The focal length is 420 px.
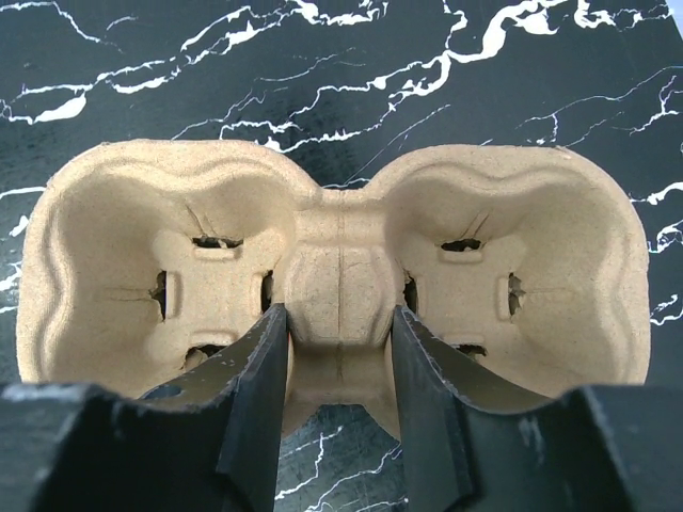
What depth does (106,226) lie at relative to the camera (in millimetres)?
152

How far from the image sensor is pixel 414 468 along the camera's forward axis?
99mm

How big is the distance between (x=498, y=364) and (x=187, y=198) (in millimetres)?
138

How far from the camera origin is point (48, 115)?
21.6 centimetres

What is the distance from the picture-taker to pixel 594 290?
14.9 centimetres

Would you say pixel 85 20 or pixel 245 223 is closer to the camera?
pixel 245 223

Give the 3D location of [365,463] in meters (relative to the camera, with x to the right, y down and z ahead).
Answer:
(0.010, 0.101, 0.206)

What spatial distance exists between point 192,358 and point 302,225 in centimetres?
7.8

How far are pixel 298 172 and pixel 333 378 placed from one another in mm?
70

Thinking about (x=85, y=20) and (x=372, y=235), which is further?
(x=85, y=20)

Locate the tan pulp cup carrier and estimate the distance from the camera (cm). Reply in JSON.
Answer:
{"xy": [342, 245], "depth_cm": 14.0}

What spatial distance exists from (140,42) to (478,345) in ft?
0.758

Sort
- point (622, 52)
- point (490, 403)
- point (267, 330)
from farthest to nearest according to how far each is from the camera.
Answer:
point (622, 52) → point (267, 330) → point (490, 403)

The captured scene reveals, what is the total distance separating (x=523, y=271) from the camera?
17.8 cm

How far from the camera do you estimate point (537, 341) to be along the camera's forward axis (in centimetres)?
16.9

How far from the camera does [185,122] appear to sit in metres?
0.219

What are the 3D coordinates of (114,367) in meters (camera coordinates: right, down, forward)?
(-0.086, 0.040, 0.155)

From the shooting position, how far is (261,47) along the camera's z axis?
0.739 ft
